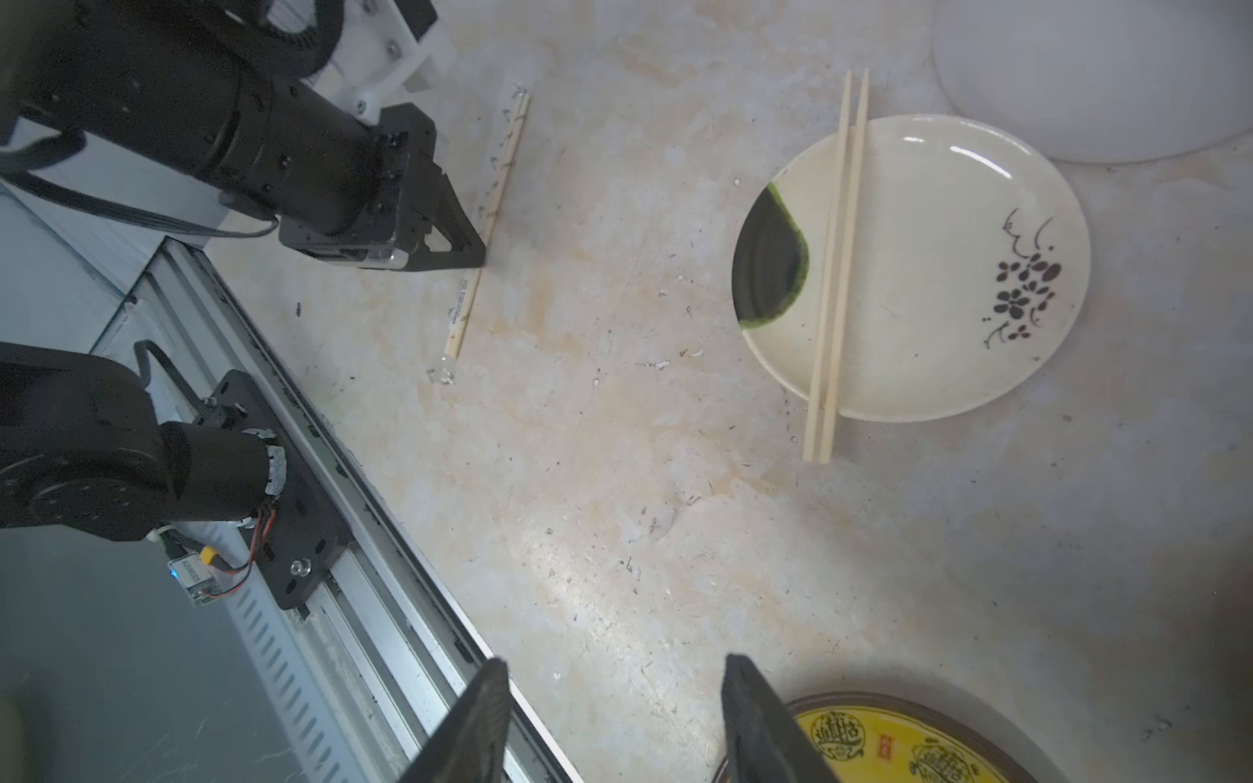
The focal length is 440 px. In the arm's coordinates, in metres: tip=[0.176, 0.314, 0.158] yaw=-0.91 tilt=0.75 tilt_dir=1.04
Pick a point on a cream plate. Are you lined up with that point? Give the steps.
Cream plate: at (949, 224)
Spot straight below the gripper: (713, 584)
Offset right in the image: about 0.123 m
Offset up in the image: about 0.165 m
Image right, in the arm's axes = (cos(yaw), sin(yaw)) = (cos(-0.91), sin(-0.91)) = (0.614, -0.790)
Image up, in the arm's axes = (-sin(yaw), cos(yaw)) = (0.790, 0.614)
Move = offset right * image right + offset up * image up = 0.123 * (0.614, -0.790) + 0.165 * (0.790, 0.614) = (0.206, 0.004) m
Target = tip + move = (0.176, 0.314) + (0.206, 0.004) = (0.382, 0.318) m
Distance to move = sqrt(0.206^2 + 0.004^2) = 0.206 m
Lined up (within 0.02 m)? 0.206 >= 0.02, so no
